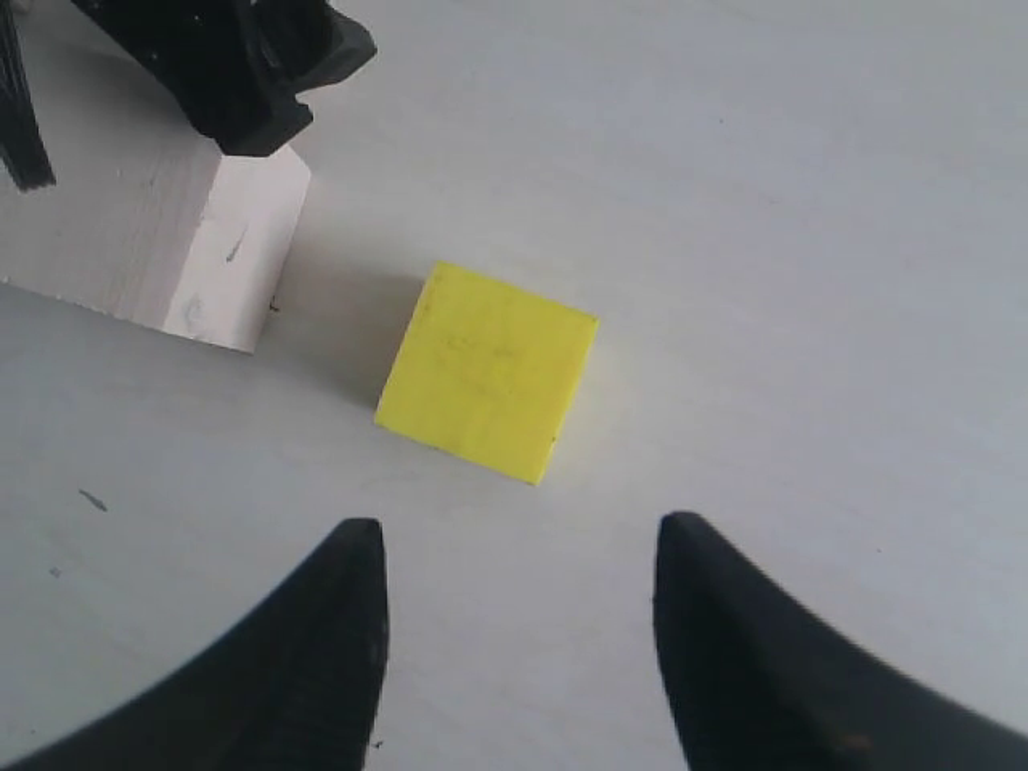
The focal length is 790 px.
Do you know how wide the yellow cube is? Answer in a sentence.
The yellow cube is roughly 59 millimeters across.

